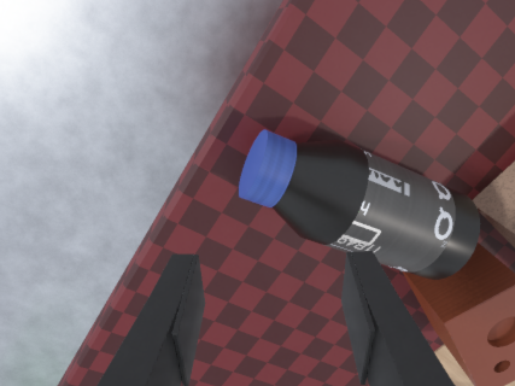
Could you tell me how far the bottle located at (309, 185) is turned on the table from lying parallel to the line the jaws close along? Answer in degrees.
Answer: 25°
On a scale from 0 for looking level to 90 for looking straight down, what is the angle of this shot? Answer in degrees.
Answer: 65°
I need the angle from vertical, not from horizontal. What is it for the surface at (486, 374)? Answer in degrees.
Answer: 90°
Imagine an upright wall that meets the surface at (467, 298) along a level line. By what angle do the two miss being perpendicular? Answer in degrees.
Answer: 90°
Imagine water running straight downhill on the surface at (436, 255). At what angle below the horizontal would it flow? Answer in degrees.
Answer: 7°
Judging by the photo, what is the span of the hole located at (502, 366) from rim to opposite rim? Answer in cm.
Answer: 0.9 centimetres
